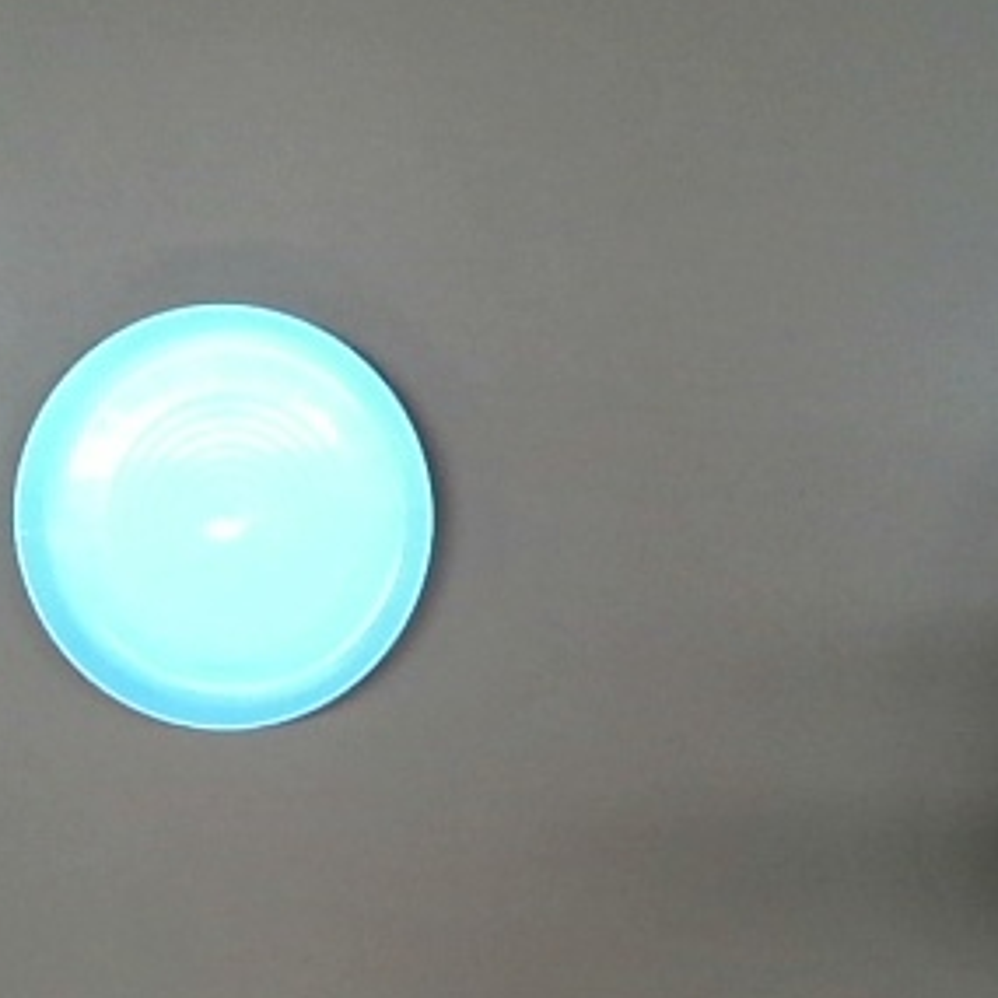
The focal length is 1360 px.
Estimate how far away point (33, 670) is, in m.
0.624
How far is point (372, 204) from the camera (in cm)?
59.5
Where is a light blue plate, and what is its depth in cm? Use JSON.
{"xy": [225, 477], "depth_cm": 60.5}
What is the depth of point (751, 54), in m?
0.578
